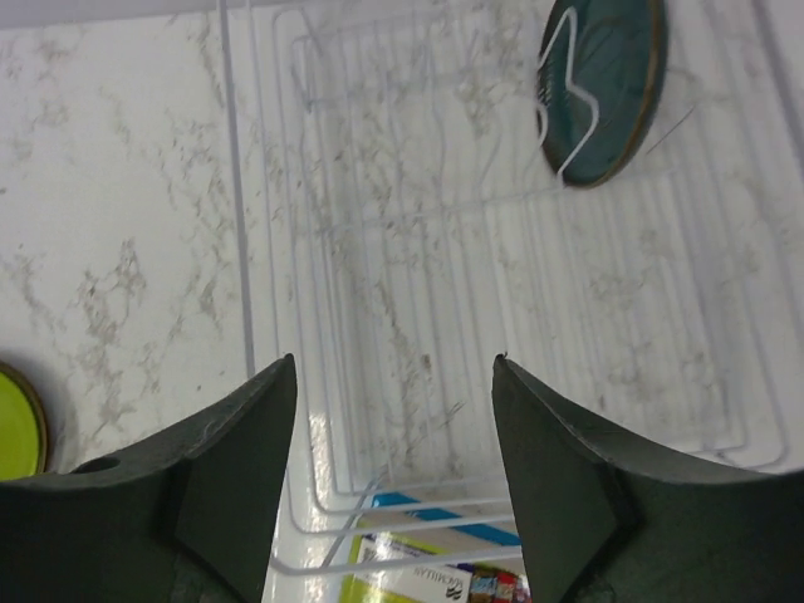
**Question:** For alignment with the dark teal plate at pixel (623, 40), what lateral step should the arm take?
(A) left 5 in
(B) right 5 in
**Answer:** (B)

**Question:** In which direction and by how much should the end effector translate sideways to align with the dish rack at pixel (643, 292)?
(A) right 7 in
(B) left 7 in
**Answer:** (A)

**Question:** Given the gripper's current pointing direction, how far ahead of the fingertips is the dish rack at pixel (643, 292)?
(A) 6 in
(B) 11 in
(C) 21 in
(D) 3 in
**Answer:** (A)

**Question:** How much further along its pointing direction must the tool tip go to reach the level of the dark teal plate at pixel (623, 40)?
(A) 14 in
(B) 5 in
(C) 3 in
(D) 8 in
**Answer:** (D)

